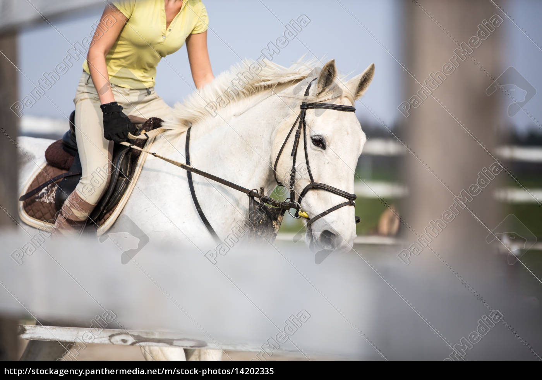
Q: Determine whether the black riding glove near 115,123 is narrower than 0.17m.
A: Yes
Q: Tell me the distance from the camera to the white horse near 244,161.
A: Around 1.99m
